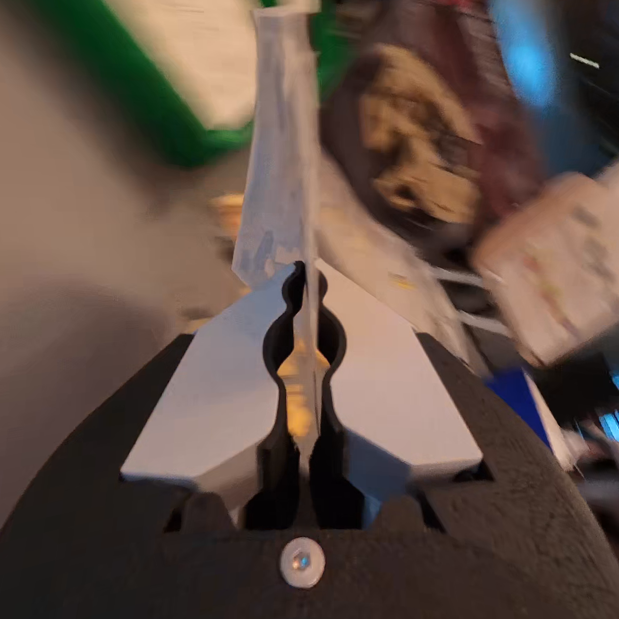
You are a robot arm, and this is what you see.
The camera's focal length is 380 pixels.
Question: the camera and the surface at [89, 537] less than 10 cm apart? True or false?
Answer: True.

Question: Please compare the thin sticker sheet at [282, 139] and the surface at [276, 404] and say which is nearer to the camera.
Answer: The surface at [276, 404] is closer to the camera.

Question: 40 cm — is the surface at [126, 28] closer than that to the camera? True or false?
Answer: True.

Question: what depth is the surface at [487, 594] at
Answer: 4.8 cm, roughly.

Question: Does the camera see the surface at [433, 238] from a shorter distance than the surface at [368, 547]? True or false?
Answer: False.

